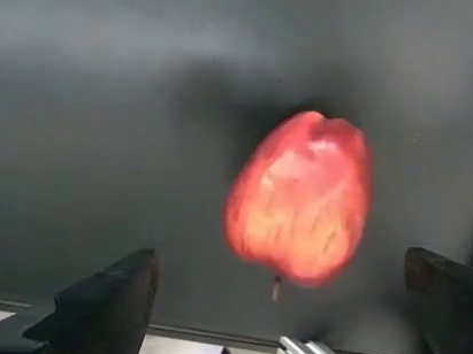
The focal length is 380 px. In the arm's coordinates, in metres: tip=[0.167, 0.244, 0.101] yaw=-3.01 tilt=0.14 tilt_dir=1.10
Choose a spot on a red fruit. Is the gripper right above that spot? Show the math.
Red fruit: at (299, 197)
Where the gripper would land: (291, 201)
Gap right in the image ≈ 0.003 m
Gap up in the image ≈ 0.001 m
Image right, in the arm's axes = (cos(yaw), sin(yaw)) = (cos(-3.01), sin(-3.01)) = (-0.991, -0.131)
Image up, in the arm's axes = (-sin(yaw), cos(yaw)) = (0.131, -0.991)
Move = gap right * image right + gap up * image up = 0.003 * (-0.991, -0.131) + 0.001 * (0.131, -0.991) = (-0.003, -0.001) m
Target = tip + move = (0.167, 0.244) + (-0.003, -0.001) = (0.164, 0.243) m
Distance to move = sqrt((-0.003)^2 + (-0.001)^2) = 0.003 m
Lined up (within 0.02 m)? 0.003 < 0.02, so yes
